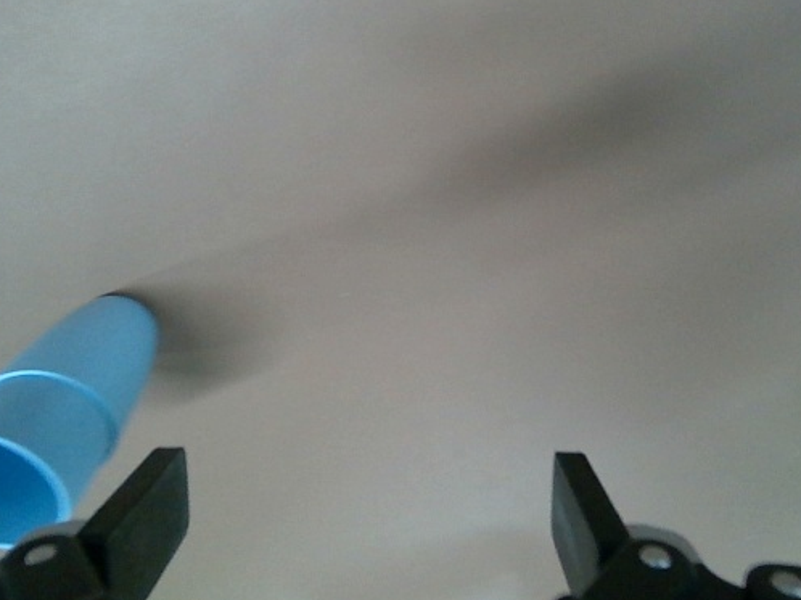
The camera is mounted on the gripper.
<question>Measure the sideways offset of the sky-blue cup at pixel (4, 472) from the jaws. (in metres)</question>
<answer>Left 0.227 m.</answer>
<question>How far is the sky-blue cup at pixel (4, 472) in front of your fingers, counting only the gripper's forward direction, in metres?</question>
<answer>0.185 m.</answer>
<question>According to the camera on the gripper, do we move up or down to point at the sky-blue cup at pixel (4, 472)?</question>
<answer>Down.</answer>
